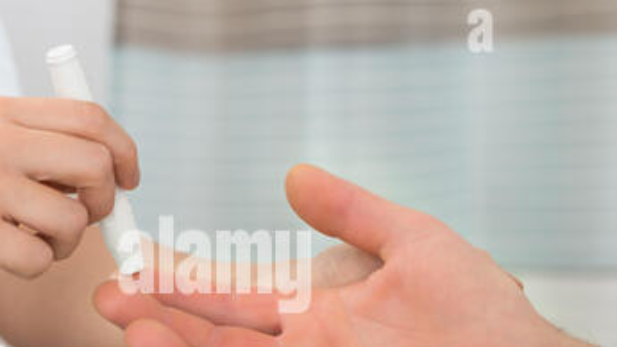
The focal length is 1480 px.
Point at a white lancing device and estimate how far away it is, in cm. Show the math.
Position in the image: (122, 208)
Edges: (59, 47), (135, 272)
Size in the image = sqrt((135 - 59)**2 + (272 - 47)**2) = 237 px
True size ~ 10.7 cm
Distance = focal length * true size / size in the image = 1480 * 10.7 / 237 = 66.8 cm
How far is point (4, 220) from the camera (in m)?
0.651
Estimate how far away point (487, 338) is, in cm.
69.6
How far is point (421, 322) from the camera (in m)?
0.707
